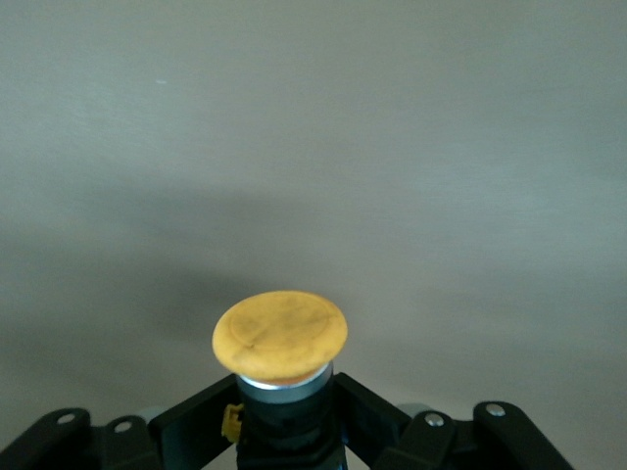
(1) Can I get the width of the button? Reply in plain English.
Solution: roughly 4.1 centimetres
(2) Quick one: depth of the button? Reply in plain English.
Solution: Around 11.3 centimetres.
